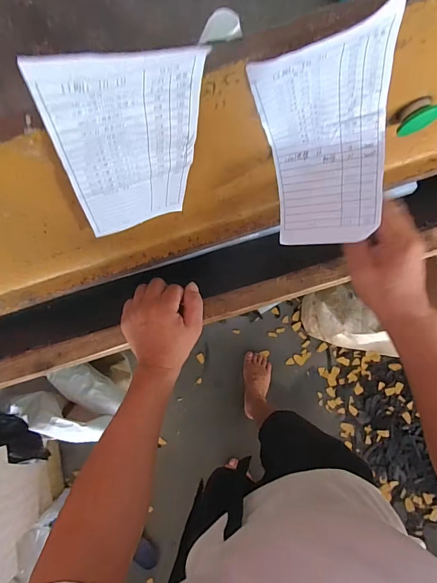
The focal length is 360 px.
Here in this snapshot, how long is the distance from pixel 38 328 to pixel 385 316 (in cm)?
50.5

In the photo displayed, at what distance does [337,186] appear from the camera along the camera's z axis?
1.098 ft

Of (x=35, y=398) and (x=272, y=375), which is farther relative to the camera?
(x=272, y=375)

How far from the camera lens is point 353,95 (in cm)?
27.9

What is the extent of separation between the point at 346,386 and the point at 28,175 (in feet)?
4.37

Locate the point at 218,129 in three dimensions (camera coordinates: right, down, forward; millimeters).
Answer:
(0, -124, 283)

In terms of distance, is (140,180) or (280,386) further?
(280,386)

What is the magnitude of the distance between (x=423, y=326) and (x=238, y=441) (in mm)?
1079

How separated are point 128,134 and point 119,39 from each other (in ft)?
0.22

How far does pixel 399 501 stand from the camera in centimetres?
129.0

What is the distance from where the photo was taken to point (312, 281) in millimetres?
505

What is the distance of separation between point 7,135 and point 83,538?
34.4 centimetres

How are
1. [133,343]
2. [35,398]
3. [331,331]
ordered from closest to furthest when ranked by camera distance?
1. [133,343]
2. [35,398]
3. [331,331]

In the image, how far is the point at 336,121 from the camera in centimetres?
30.3

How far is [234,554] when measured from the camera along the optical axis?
0.40 metres

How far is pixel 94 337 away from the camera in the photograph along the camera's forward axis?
1.691ft

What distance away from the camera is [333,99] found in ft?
0.92

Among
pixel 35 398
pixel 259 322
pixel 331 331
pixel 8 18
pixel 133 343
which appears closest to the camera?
pixel 8 18

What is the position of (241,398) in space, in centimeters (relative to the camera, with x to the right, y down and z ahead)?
(8.7, 40.4, 135.5)

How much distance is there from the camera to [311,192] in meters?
0.35

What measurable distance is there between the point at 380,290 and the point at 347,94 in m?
0.19

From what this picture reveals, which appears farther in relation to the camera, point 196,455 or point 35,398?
point 196,455

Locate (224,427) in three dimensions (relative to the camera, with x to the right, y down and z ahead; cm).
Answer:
(2.3, 51.2, 134.0)
